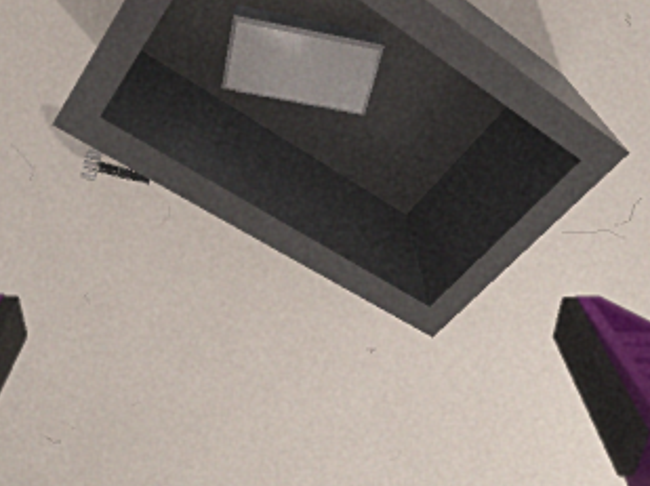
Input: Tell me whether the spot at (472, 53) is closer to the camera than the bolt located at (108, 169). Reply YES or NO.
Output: YES
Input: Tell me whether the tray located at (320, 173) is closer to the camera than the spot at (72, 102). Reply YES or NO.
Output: NO
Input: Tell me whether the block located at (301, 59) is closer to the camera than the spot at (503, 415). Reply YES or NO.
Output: YES
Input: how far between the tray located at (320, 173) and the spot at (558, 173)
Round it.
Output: 7 centimetres
